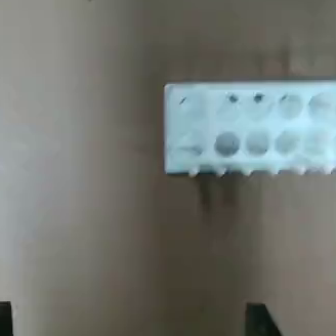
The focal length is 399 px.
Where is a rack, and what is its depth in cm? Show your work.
Position in the image: (290, 129)
Edge pixels: (288, 81), (289, 171)
Apparent size = √((289 - 288)² + (171 - 81)²) = 90 px
Physical size ≈ 8.8 cm
Depth = focal length · physical size / apparent size = 399 · 8.8 / 90 = 39.0 cm
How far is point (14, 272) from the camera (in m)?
0.496
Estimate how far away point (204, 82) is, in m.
0.445
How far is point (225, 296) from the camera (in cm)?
52.0
